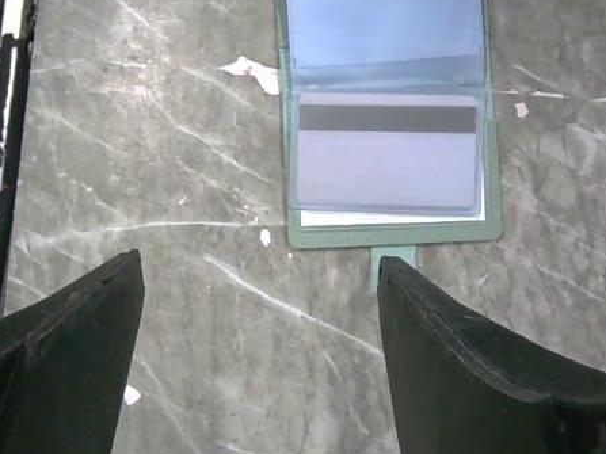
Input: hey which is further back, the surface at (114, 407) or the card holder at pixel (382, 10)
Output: The card holder at pixel (382, 10)
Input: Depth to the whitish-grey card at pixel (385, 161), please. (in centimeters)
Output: 28.9 centimeters
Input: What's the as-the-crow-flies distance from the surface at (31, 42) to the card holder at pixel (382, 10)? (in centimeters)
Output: 18.4 centimeters
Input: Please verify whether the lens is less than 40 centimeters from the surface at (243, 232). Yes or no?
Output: Yes
